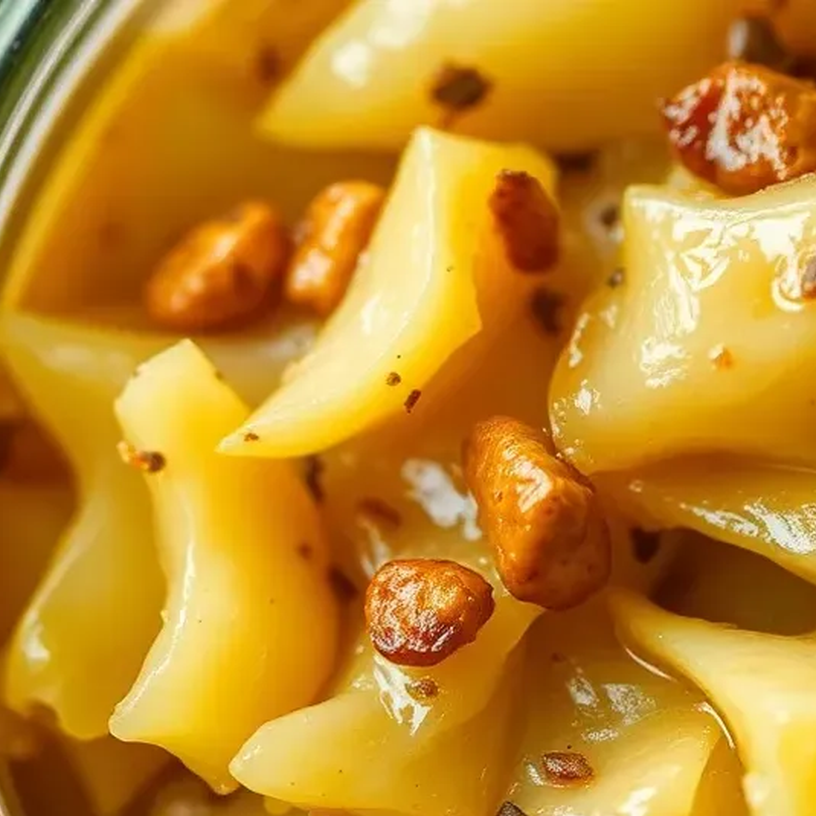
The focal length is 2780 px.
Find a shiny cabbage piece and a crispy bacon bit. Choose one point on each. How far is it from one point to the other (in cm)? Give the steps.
Shiny cabbage piece: pixel (807, 298), depth ≈ 14.9 cm
Crispy bacon bit: pixel (537, 516), depth ≈ 14.7 cm
Gap in the image plane ≈ 1.9 cm
Depth gap = 14.9 - 14.7 = 0.2 cm
Straight-line distance = sqrt(gap in the image plane^2 + depth gap^2) = sqrt(1.9^2 + 0.2^2) = 1.9 cm
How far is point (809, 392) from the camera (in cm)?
15.1
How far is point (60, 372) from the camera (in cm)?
16.7
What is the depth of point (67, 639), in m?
0.164
